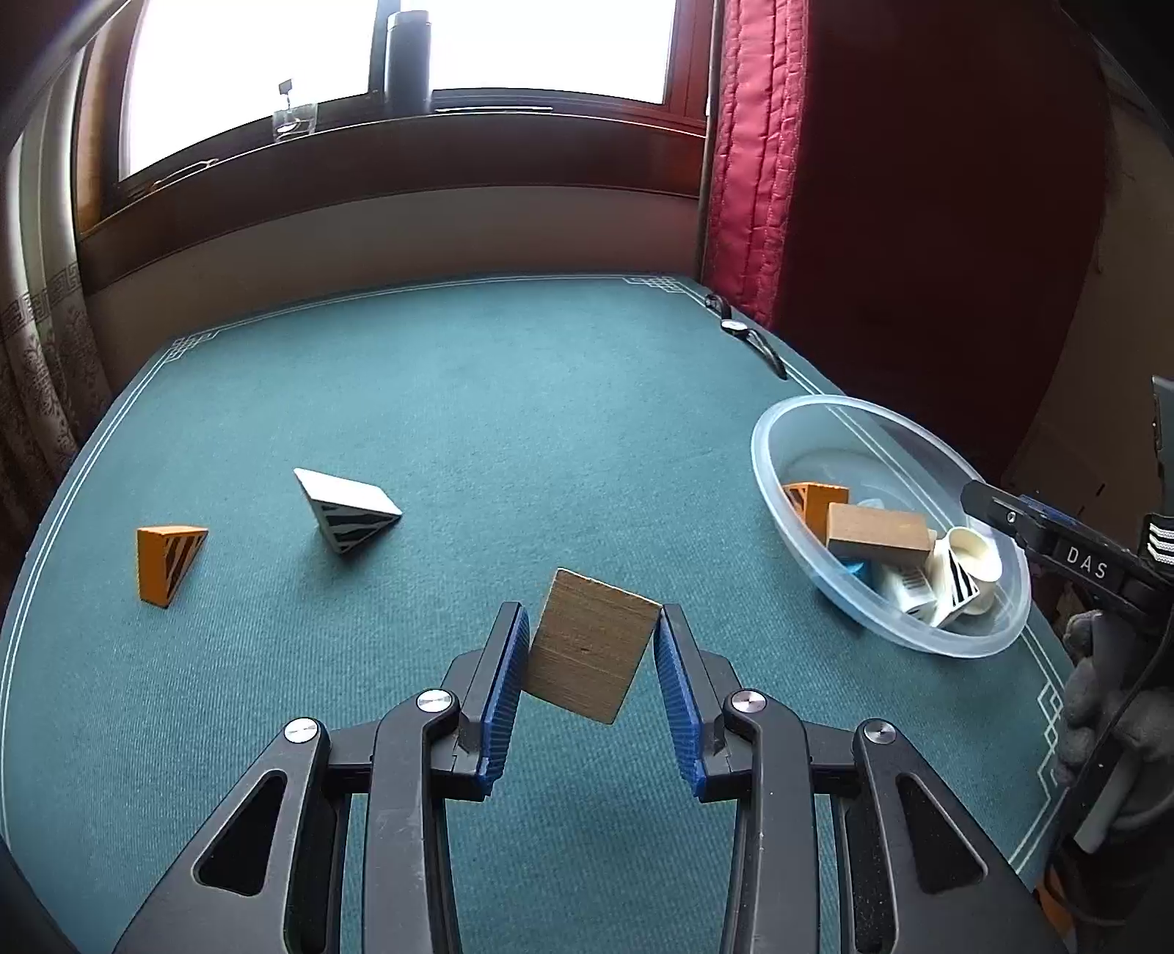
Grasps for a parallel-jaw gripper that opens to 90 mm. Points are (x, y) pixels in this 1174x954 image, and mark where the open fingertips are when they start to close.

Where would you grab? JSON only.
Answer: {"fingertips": [[300, 503], [383, 536]]}

